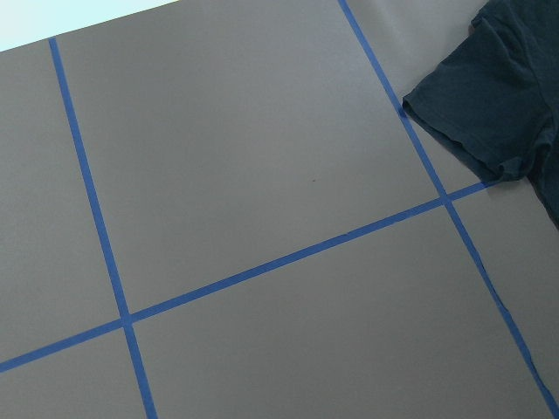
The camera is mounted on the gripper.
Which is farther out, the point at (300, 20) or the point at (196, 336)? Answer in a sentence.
Comparing how far the point at (300, 20) and the point at (196, 336) are from the camera, the farther is the point at (300, 20).
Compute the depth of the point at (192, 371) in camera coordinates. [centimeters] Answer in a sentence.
In camera coordinates, the point at (192, 371) has a depth of 43.5 centimeters.
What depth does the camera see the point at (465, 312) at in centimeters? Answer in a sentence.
Looking through the camera, the point at (465, 312) is about 46.1 centimeters away.
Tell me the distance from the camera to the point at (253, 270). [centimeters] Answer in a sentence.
In this image, the depth of the point at (253, 270) is roughly 46.8 centimeters.
